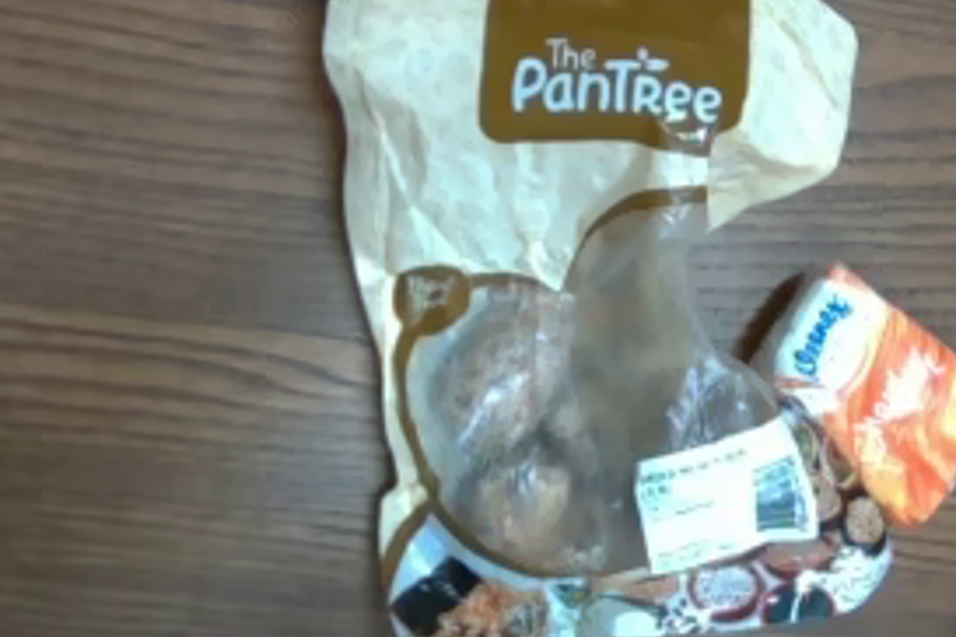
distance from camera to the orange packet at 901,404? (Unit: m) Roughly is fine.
Around 0.35m.
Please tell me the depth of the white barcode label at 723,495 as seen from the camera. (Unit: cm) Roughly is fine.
Around 31cm.
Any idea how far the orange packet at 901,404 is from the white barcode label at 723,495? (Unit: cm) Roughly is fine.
Around 8cm.
